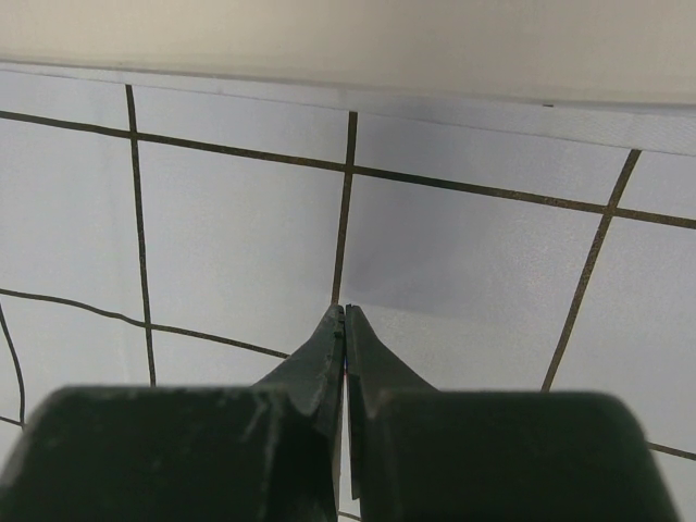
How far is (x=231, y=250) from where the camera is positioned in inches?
6.68

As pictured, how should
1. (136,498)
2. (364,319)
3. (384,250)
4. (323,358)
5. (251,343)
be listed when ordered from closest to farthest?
(136,498)
(323,358)
(364,319)
(384,250)
(251,343)

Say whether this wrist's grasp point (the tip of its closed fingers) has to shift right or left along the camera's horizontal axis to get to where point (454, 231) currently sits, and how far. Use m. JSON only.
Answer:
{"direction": "right", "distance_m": 0.038}

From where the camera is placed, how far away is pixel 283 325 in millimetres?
177

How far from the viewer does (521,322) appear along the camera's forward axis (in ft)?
0.501

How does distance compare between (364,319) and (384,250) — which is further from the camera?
(384,250)

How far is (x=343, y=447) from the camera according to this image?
80mm

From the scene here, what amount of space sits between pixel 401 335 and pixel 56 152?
158mm

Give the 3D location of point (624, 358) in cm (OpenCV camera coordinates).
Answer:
(9.8, 3.3, 14.9)

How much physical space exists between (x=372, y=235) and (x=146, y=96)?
0.317 ft

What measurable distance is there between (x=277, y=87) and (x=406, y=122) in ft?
0.146

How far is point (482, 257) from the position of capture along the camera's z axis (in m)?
0.147

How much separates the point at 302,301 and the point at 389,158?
0.219 feet

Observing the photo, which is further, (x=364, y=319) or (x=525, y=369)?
(x=525, y=369)

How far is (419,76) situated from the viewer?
0.130 m

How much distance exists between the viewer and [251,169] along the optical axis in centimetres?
15.5

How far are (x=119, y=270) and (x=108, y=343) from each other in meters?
0.043

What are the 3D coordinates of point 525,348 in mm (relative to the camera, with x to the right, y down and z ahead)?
(65, 31, 156)

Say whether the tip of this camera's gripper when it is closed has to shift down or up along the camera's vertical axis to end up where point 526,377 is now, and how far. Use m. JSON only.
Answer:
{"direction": "down", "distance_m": 0.026}

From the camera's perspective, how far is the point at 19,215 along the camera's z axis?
186 mm

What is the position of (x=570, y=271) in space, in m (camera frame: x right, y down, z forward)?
(0.075, 0.002, 0.143)

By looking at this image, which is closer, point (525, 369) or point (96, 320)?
point (525, 369)

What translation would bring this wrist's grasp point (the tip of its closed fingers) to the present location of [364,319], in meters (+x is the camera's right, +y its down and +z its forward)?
(0.006, -0.001, -0.021)

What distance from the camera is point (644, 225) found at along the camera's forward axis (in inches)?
5.22

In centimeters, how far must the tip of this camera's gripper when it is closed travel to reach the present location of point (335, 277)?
1.9

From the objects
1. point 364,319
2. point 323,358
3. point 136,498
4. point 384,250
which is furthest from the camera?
point 384,250

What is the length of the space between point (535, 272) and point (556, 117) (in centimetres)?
5.1
